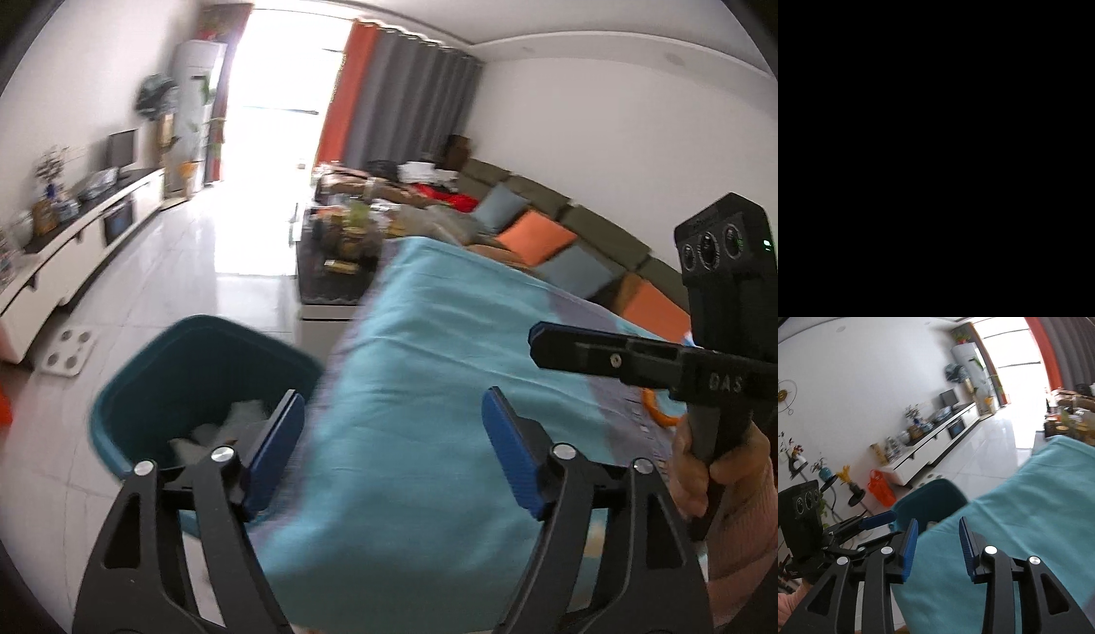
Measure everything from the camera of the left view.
The floor located at (x=161, y=273) and the cloth located at (x=438, y=389): which of them is farther from the lens?
A: the floor B: the cloth

A

Point (x=564, y=94) and the sofa located at (x=604, y=234): which of them is farther from the lens?
A: point (x=564, y=94) B: the sofa located at (x=604, y=234)

A

The bin located at (x=161, y=385) and point (x=154, y=266): which of them is farther from the lens?
A: point (x=154, y=266) B: the bin located at (x=161, y=385)

A

Point (x=376, y=569) and point (x=259, y=178): which of them is farther from the lens?
A: point (x=376, y=569) B: point (x=259, y=178)

B

Point (x=335, y=216) and point (x=242, y=405): which of them is farther from the lens?
A: point (x=242, y=405) B: point (x=335, y=216)

B

